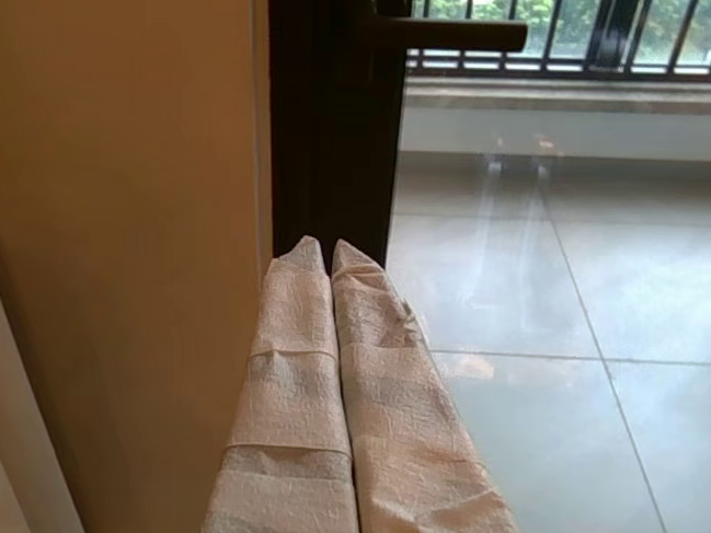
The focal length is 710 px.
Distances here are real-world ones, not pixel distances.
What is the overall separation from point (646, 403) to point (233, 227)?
1.229m

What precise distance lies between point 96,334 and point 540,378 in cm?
115.7

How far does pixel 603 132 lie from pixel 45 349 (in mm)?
1705

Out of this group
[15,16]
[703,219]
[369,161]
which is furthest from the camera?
[703,219]

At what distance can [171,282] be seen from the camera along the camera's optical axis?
52.5 centimetres

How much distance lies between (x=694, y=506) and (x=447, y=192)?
37.50 inches

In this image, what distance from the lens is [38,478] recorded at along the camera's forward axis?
52.5 centimetres

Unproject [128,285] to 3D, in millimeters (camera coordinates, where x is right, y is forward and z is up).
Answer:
(-171, 524, -15)

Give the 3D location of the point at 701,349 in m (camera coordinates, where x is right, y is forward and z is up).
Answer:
(0.726, 1.598, -0.181)

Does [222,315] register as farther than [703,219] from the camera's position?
No

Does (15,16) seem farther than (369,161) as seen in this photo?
No

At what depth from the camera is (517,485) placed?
1350 millimetres

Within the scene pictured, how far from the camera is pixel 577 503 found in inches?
52.25

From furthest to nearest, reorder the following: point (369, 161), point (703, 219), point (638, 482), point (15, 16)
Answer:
1. point (703, 219)
2. point (638, 482)
3. point (369, 161)
4. point (15, 16)

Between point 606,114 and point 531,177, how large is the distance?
0.234m

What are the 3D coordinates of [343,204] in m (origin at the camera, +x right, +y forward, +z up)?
(-0.012, 0.599, 0.049)

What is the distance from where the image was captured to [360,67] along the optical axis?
0.511 metres

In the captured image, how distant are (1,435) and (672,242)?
1.704m

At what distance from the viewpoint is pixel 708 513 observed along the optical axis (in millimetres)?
1310

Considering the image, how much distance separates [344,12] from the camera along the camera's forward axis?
0.487m

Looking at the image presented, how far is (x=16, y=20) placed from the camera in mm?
408

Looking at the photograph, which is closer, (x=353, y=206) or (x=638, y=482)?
(x=353, y=206)

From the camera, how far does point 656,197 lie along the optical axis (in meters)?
1.953
